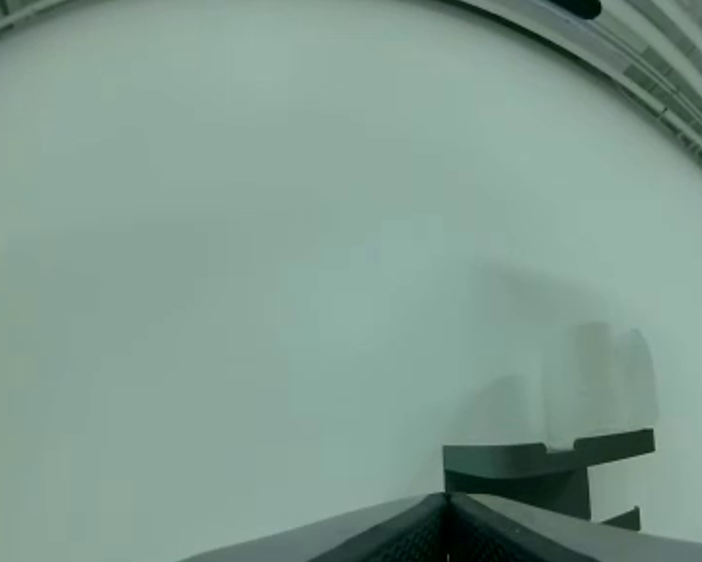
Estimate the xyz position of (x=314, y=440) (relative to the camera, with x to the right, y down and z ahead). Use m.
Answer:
(-0.035, 0.123, 0.215)

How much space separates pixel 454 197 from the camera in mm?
343

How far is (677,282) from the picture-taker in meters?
0.33

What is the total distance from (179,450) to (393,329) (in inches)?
8.10

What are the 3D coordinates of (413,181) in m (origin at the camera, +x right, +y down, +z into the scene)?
(0.069, -0.120, 0.349)

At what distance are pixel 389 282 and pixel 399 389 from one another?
10.2 centimetres

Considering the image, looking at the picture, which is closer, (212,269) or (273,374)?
(273,374)

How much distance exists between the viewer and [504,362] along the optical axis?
249 millimetres

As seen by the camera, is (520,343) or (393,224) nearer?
(520,343)

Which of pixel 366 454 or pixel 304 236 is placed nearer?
pixel 366 454

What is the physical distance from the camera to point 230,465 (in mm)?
204

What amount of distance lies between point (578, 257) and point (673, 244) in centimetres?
34.7

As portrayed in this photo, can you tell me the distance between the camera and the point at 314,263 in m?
0.29

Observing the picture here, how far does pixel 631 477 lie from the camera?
18.4 cm

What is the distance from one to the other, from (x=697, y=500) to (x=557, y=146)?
2.158 feet

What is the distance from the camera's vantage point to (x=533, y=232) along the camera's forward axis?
332mm

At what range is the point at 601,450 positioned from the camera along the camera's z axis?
0.13 meters

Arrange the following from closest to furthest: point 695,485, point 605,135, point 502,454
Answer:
point 502,454
point 695,485
point 605,135

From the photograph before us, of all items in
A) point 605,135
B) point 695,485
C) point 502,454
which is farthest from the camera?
point 605,135

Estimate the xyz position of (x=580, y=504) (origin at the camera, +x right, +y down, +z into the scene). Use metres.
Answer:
(0.219, 0.220, 0.175)

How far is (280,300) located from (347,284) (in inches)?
2.37

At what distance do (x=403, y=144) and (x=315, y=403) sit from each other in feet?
1.08

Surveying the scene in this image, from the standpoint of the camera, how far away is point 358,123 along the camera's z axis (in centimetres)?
40.0
